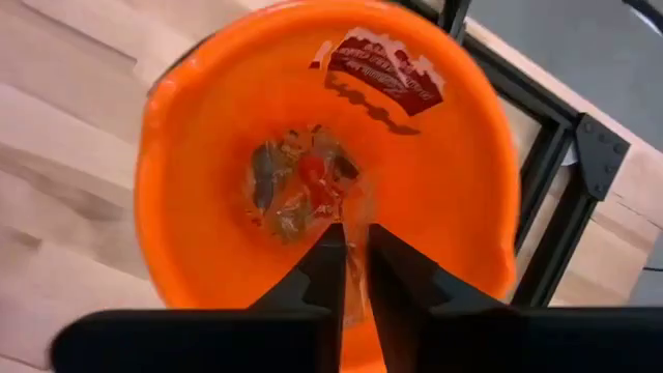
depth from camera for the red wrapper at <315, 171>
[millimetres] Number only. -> 254
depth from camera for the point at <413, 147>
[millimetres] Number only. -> 218
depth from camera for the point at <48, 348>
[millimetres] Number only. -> 243
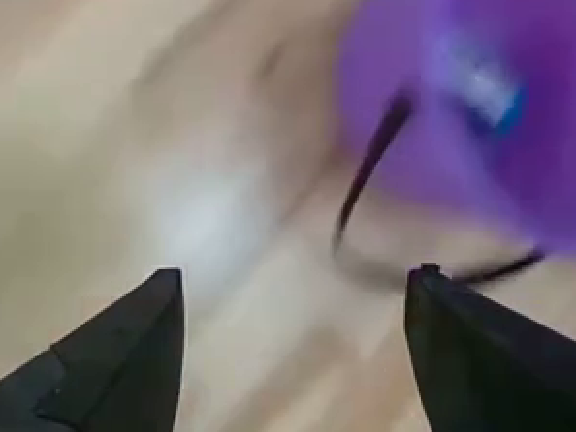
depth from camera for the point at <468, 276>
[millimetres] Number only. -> 415
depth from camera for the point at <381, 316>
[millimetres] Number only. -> 395
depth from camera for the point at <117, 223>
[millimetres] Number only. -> 336
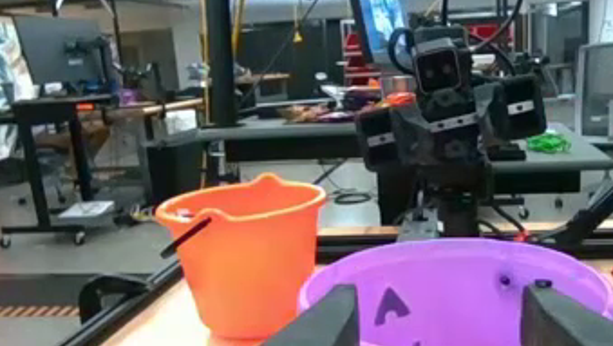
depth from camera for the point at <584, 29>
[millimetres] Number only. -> 4785
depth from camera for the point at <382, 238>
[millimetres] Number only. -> 829
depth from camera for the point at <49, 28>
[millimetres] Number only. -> 4238
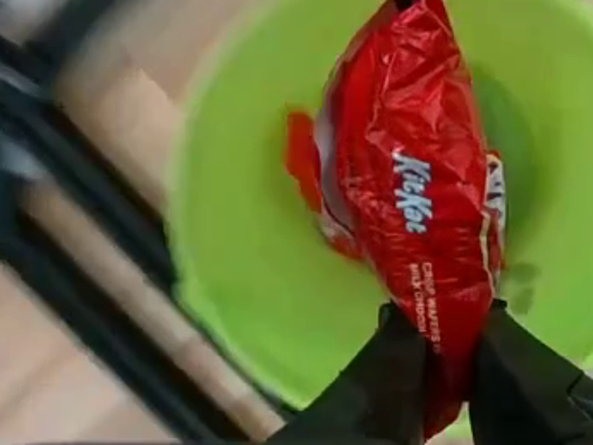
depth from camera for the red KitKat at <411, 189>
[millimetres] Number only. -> 83
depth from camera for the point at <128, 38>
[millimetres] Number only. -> 294
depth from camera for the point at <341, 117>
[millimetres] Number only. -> 90
